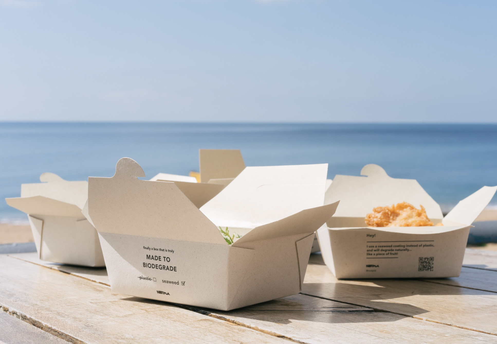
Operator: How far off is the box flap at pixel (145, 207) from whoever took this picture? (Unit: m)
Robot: The depth is 0.584 metres.
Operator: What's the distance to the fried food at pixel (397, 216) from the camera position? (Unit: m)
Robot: Roughly 0.816 metres.
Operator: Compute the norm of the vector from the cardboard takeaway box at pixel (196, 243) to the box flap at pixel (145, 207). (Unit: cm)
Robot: Around 5.9 centimetres, point to point.
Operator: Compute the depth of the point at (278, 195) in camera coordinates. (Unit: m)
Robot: 0.700 metres or so.
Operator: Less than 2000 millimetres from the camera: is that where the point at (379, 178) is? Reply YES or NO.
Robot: YES
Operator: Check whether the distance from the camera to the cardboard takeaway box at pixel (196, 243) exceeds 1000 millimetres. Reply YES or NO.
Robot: NO
